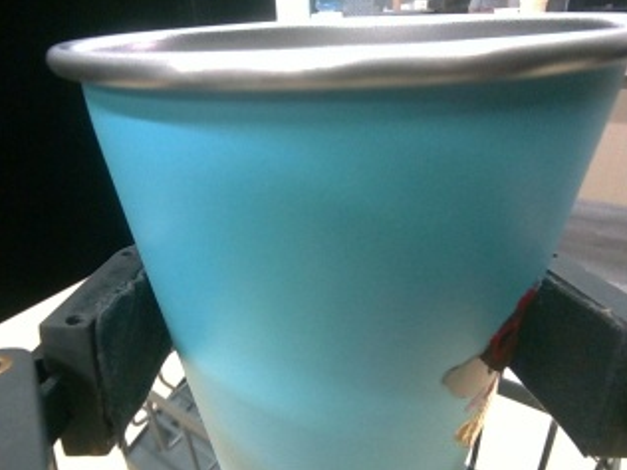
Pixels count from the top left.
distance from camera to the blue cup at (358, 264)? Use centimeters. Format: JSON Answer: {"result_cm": 4.9}
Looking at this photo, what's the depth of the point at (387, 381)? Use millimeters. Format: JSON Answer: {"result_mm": 61}
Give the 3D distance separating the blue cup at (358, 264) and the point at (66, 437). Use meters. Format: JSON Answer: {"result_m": 0.058}
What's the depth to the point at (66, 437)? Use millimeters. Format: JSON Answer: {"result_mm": 68}
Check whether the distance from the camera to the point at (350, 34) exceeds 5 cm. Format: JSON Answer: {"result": true}
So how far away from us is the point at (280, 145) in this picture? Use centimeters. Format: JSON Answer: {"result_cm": 4.1}
